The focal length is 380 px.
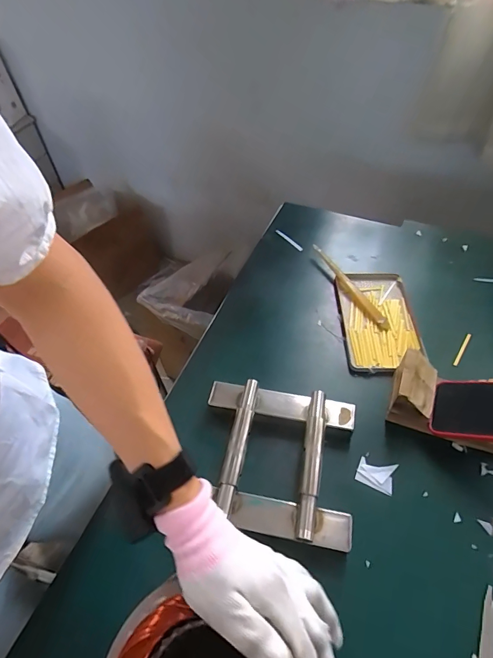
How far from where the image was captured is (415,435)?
0.51 m

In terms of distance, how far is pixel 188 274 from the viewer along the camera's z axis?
1192mm

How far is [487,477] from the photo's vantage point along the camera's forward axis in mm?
470

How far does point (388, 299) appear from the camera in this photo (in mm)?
654

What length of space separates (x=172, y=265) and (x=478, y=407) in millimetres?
1442

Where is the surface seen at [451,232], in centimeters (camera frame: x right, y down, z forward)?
(41.2, -19.4, 76.3)

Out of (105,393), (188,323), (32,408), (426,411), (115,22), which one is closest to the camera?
(105,393)

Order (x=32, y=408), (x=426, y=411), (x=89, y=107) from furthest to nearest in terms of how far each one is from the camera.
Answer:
(x=89, y=107)
(x=426, y=411)
(x=32, y=408)

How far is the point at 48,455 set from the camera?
0.40 m

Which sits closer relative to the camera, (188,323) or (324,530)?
(324,530)

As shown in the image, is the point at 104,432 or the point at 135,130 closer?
the point at 104,432

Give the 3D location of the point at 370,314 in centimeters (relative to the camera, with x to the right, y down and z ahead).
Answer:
(20.6, -2.5, 63.4)

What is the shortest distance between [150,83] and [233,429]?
4.429 ft

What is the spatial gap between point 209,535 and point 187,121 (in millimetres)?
1435

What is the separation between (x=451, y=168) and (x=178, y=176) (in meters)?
0.98

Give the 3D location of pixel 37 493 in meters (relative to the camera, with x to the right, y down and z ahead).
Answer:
(-0.206, 0.162, 0.375)

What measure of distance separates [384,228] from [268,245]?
244 mm

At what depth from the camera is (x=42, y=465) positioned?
0.39m

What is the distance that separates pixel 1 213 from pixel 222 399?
0.36m

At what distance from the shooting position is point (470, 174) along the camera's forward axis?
1077 mm

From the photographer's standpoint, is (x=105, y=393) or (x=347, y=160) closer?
(x=105, y=393)

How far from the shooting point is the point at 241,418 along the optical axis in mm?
481

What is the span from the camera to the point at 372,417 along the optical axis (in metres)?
0.52
